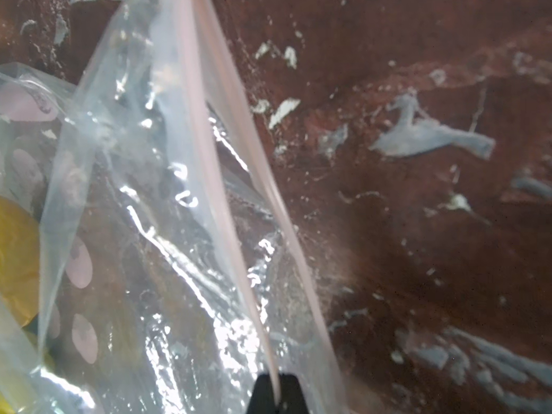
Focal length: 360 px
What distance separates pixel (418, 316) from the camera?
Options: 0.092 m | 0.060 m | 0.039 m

0.092 m

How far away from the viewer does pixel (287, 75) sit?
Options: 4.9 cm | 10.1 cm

10.1 cm

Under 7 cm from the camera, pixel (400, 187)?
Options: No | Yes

No

